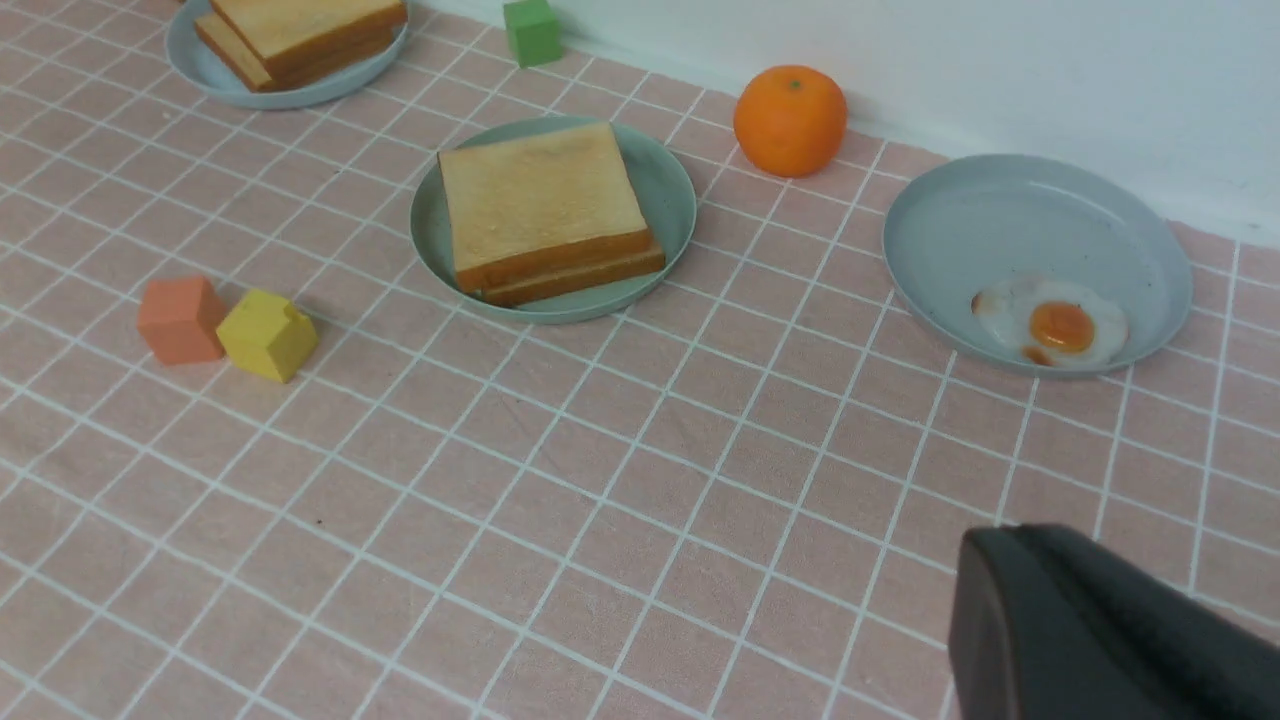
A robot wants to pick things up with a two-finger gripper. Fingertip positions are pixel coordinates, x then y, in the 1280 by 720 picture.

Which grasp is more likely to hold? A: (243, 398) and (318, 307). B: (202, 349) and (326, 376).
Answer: A

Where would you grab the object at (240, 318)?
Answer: [[221, 400], [324, 303]]

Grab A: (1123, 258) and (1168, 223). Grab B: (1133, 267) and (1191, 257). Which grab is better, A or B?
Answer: B

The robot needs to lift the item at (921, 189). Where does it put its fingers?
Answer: [[872, 215], [915, 230]]

